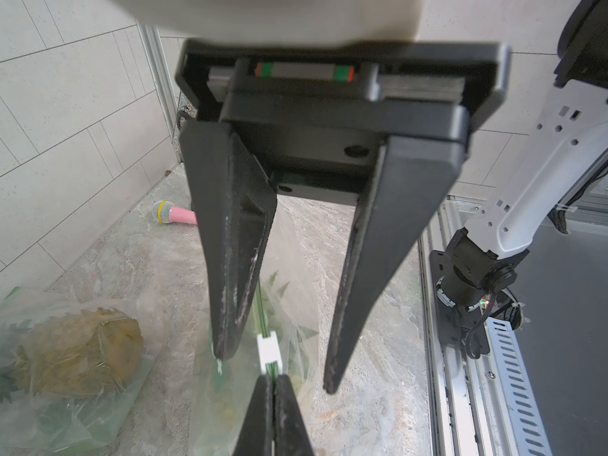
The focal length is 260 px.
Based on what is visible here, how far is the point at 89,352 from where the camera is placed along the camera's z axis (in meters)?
0.282

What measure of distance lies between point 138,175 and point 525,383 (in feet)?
2.911

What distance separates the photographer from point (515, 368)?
1.393ft

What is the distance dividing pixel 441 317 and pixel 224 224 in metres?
0.488

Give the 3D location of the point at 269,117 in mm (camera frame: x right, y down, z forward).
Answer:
(-12, -33, 82)

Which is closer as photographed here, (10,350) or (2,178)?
(10,350)

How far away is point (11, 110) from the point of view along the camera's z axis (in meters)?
0.371

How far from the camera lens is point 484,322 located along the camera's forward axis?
47.0 centimetres

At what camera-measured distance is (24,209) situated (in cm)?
41.0

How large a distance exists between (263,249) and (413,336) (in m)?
0.411

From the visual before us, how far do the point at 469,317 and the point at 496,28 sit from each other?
1.614 feet

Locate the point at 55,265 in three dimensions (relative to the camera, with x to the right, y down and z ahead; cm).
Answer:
(-52.3, 7.2, 47.6)

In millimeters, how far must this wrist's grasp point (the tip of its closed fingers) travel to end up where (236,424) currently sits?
324

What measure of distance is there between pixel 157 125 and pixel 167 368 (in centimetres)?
61.0

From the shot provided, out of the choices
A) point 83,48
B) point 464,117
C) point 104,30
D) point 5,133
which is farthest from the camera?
point 104,30

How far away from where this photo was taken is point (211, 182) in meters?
0.090

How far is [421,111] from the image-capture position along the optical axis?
0.074m

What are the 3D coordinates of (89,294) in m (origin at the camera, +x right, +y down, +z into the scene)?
(-0.417, 0.120, 0.445)

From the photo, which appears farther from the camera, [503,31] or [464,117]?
[503,31]

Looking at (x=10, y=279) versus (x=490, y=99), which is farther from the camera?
(x=10, y=279)

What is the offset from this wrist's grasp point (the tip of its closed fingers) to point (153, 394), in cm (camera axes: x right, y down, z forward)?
(-21.5, 17.7, 25.4)

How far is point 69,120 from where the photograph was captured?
462 millimetres

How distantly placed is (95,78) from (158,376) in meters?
0.568

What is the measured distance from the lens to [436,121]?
73 millimetres

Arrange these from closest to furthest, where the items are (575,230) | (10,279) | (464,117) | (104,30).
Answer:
1. (464,117)
2. (10,279)
3. (104,30)
4. (575,230)

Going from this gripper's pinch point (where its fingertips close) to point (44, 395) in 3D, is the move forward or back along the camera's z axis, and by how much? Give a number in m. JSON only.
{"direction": "forward", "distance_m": 0.163}

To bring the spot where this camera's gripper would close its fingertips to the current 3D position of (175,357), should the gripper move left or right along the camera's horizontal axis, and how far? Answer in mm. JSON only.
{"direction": "left", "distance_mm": 199}
